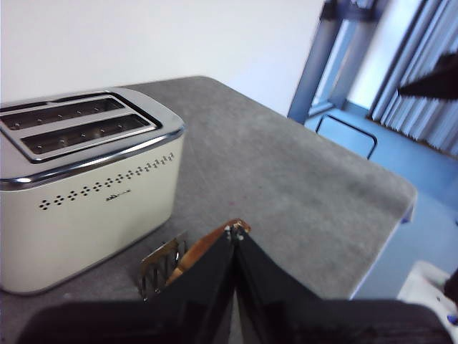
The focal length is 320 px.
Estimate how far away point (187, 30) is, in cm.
102.3
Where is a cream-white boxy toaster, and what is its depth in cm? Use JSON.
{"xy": [91, 158], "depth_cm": 33.1}
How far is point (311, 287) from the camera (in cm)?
48.5
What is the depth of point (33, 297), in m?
0.382
